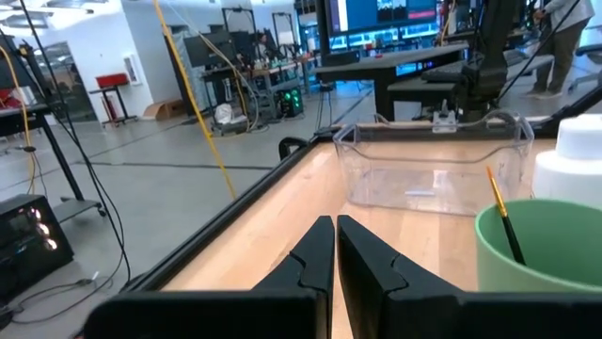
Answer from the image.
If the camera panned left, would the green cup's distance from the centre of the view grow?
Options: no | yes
yes
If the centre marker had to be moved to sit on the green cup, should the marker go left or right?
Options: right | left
right
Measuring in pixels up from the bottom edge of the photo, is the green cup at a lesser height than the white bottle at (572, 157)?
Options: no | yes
yes
